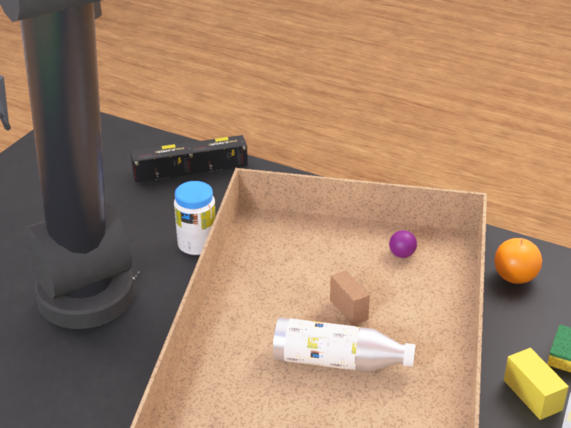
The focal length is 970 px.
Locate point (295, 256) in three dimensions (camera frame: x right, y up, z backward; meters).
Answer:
(0.016, -0.066, -1.503)

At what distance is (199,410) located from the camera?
4.109 feet

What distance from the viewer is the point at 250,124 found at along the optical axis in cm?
338.2

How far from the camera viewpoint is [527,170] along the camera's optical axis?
3146 millimetres

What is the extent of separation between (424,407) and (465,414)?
53mm

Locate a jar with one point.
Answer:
(193, 215)

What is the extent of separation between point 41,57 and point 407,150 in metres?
2.258

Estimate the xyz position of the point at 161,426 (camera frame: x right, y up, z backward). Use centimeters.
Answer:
(-15.7, -26.9, -123.2)

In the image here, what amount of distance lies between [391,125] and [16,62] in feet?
4.876

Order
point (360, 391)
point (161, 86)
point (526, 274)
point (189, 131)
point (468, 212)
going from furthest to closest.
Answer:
point (161, 86)
point (189, 131)
point (468, 212)
point (526, 274)
point (360, 391)

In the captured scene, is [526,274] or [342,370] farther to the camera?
[526,274]

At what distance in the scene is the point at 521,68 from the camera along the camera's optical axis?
3695 millimetres

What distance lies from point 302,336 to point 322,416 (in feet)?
0.357

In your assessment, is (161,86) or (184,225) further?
(161,86)

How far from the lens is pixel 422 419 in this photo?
1239 millimetres

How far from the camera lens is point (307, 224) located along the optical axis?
5.146 ft

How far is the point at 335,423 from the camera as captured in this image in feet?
4.049

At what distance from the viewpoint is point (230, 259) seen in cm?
149.8

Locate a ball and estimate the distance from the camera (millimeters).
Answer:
(402,244), 1471 millimeters
